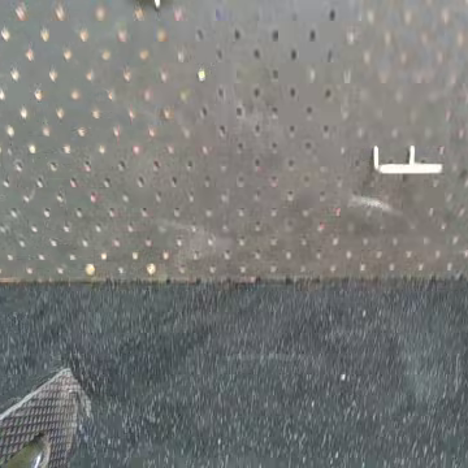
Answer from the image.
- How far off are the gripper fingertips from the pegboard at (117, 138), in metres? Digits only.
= 0.271
